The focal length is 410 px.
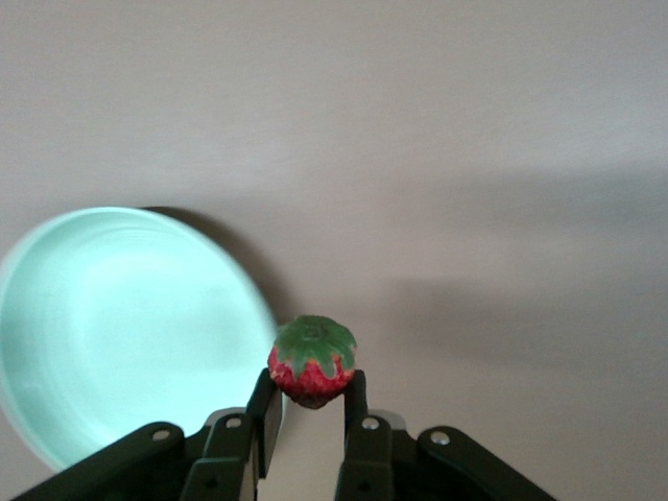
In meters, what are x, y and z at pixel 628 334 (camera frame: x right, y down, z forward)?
(0.165, 0.045, 0.226)

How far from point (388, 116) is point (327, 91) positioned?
3.8cm

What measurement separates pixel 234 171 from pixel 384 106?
3.77 inches

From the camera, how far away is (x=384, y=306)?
0.245 metres

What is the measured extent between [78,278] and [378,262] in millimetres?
196

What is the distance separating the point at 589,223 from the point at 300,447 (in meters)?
0.225

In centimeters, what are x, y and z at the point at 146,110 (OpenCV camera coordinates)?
(-11.6, -8.8, 24.5)

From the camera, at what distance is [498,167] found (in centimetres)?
22.1

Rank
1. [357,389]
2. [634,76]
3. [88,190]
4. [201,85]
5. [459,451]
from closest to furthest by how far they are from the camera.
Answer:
1. [459,451]
2. [357,389]
3. [634,76]
4. [201,85]
5. [88,190]

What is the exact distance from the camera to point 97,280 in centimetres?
26.4

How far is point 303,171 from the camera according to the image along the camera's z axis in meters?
0.237

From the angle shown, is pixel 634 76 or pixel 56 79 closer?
pixel 634 76

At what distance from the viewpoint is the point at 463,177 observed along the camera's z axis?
0.225 metres

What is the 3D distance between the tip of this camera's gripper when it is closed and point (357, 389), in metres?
0.032

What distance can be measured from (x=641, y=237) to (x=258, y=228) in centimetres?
21.5

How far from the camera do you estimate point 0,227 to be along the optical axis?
0.276m

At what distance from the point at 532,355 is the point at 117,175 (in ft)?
0.912

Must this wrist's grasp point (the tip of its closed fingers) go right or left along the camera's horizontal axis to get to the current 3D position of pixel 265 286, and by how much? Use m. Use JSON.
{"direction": "left", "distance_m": 0.034}

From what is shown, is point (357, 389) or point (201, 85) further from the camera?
point (201, 85)

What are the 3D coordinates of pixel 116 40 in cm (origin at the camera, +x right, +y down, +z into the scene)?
(-13.2, -12.9, 24.0)

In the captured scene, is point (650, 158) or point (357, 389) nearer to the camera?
point (357, 389)

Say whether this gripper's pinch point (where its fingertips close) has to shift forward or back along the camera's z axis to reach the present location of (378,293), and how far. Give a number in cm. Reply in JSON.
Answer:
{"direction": "forward", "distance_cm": 8.0}

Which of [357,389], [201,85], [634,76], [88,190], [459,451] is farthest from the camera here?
[88,190]

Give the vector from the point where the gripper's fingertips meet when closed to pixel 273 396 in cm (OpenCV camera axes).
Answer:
(-1.2, -1.3, -2.3)

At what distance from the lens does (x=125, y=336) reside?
10.62 inches

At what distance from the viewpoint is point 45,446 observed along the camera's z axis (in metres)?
0.270

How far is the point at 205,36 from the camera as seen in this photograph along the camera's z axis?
0.761 ft
